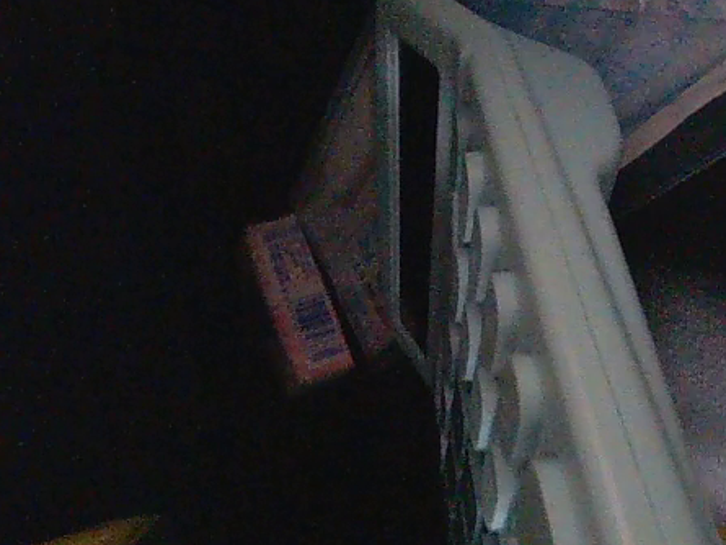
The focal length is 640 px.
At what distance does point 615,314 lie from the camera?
69 mm

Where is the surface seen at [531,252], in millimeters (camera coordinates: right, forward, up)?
(19, 73, 2)

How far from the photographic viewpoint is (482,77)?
0.287 ft

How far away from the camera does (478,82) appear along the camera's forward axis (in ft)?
0.286

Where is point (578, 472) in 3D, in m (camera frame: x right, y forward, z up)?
(0.021, 0.061, -0.020)

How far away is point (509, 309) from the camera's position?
2.94 inches

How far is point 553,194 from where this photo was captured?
0.251ft

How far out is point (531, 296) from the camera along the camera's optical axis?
0.071 meters

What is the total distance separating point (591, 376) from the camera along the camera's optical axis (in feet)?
0.210

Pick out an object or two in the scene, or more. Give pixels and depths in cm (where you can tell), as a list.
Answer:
- book [638, 5]
- calculator [540, 397]: 6.8 cm

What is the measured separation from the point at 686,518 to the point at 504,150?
0.046 metres

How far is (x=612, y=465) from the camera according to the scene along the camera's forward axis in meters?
0.059
